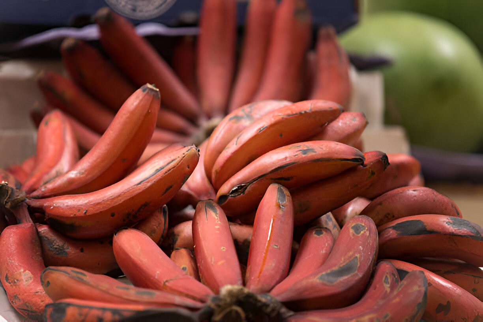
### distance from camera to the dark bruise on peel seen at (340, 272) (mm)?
around 556 mm

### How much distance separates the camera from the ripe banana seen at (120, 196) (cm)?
around 61.7 cm

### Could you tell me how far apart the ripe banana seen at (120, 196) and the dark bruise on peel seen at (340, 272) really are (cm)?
around 18.7 cm

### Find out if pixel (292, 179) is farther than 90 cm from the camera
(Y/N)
N

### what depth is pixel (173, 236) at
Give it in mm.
around 658 mm

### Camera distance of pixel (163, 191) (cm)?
around 62.4 cm

